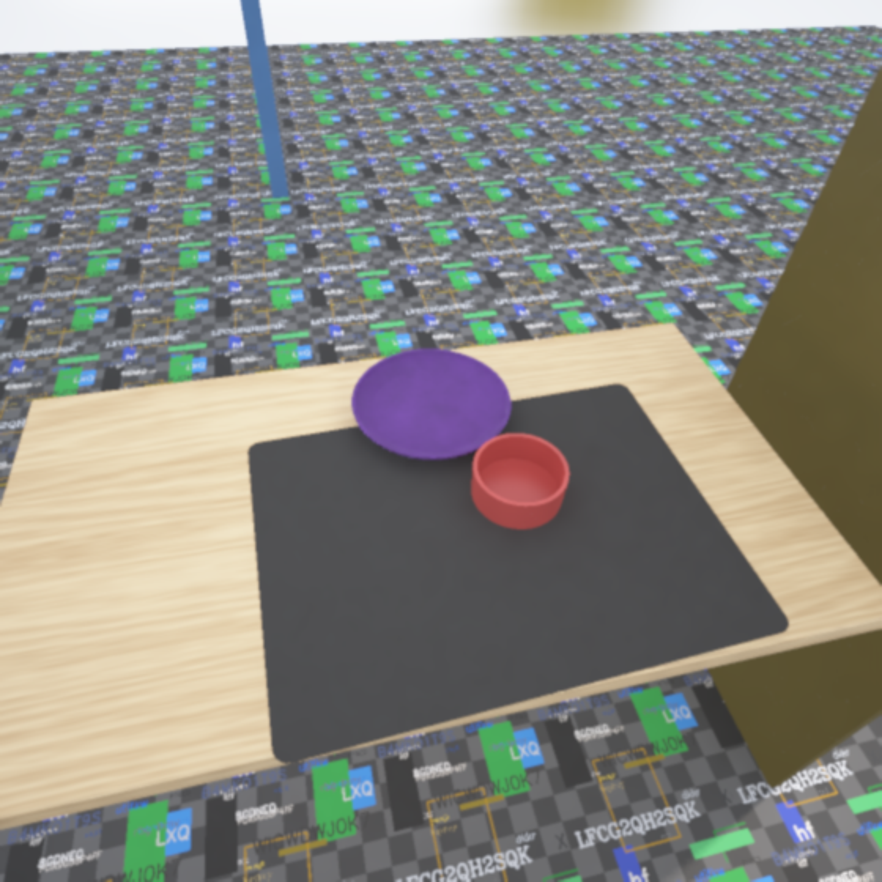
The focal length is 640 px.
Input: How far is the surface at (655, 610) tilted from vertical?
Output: approximately 90°
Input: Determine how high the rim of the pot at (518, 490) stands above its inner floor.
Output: approximately 4 cm
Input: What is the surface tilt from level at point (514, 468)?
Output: approximately 0°
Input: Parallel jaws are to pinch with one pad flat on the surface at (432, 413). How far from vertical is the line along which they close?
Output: approximately 0°
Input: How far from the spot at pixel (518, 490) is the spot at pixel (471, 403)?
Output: approximately 15 cm
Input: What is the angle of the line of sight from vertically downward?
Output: approximately 43°
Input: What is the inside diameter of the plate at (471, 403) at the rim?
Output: approximately 20 cm
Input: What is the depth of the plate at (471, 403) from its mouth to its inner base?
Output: approximately 2 cm
